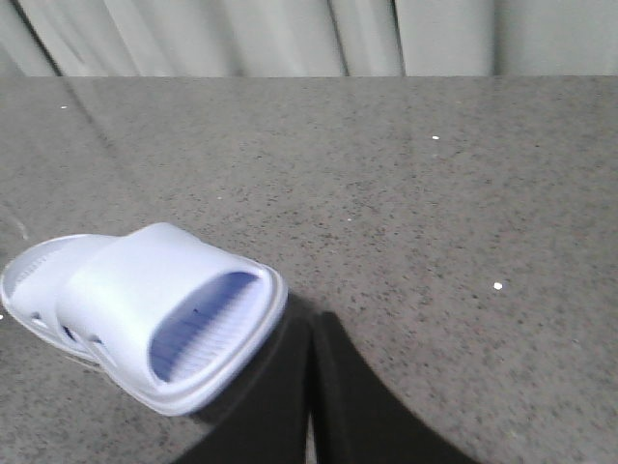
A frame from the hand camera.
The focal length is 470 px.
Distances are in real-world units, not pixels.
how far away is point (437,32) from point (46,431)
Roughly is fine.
48 centimeters

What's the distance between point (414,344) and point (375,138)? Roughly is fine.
23 centimeters

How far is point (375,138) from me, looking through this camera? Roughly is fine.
46 centimeters

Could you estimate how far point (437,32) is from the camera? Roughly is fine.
48 centimeters

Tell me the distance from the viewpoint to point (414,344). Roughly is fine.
29 centimeters

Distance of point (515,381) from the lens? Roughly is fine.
26 centimeters

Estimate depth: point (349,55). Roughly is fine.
56 centimeters

